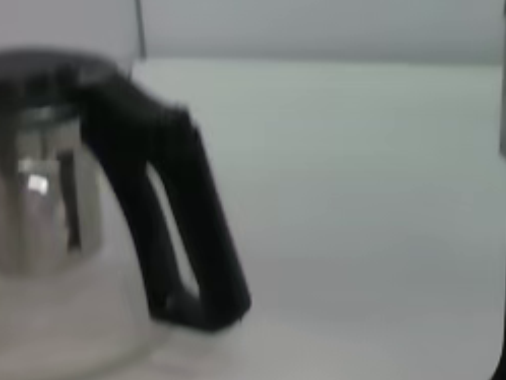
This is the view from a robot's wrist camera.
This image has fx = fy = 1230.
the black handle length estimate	10.6 cm
